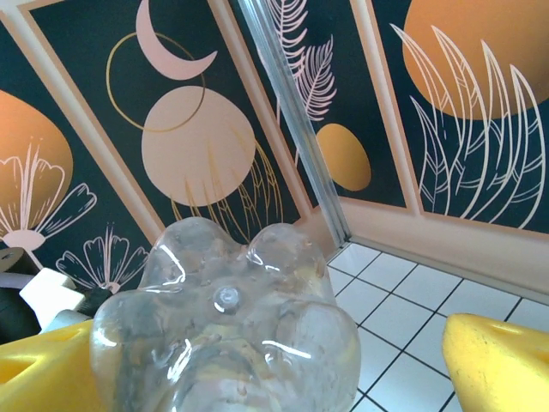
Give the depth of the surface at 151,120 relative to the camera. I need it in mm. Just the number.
664
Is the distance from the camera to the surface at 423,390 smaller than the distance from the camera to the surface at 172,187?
yep
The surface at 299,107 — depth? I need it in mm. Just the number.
809
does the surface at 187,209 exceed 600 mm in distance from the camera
yep
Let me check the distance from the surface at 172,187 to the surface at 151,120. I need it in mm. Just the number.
139
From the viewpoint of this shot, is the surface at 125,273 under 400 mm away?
nope
